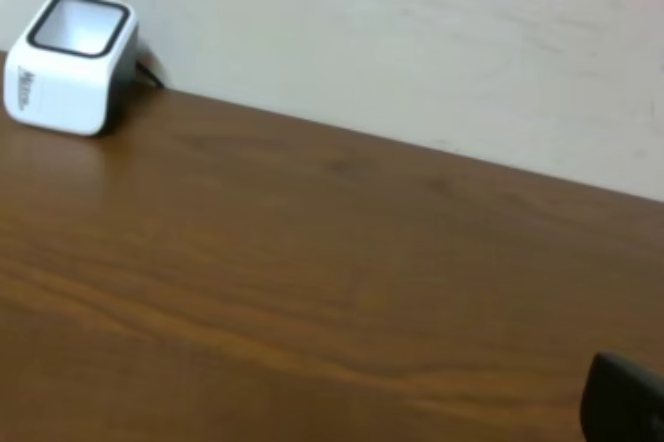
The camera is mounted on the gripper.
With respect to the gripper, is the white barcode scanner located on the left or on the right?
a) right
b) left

b

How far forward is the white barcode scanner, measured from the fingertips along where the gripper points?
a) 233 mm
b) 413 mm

b

